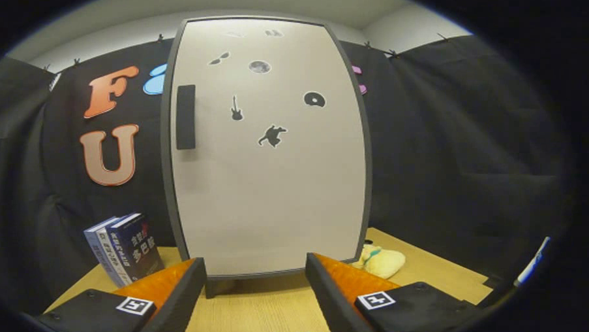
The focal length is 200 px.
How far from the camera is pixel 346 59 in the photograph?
417 millimetres

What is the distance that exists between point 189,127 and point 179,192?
0.394 feet

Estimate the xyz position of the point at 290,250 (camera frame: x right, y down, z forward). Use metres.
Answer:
(0.001, 0.167, 0.371)

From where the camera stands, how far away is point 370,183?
1.375 ft

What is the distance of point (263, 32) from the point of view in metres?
0.363

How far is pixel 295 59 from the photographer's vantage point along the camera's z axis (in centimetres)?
38.0

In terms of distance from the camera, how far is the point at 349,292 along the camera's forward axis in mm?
93

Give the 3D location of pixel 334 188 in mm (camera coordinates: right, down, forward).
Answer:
(85, 44, 395)

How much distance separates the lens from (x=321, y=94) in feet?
1.280

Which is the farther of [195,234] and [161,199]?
[161,199]

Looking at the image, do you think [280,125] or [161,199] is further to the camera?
[161,199]

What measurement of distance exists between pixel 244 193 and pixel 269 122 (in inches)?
5.36

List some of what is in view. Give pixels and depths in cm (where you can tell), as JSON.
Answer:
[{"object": "soft yellow plush toy", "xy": [383, 260]}, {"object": "dark handle", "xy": [186, 117], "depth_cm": 31.0}, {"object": "cabinet door", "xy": [267, 153], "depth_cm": 35.7}]

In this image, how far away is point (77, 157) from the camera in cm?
46.6

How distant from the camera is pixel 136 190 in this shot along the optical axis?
58.3cm

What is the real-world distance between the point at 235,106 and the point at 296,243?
288 millimetres

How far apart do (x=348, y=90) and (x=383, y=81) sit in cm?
82.4
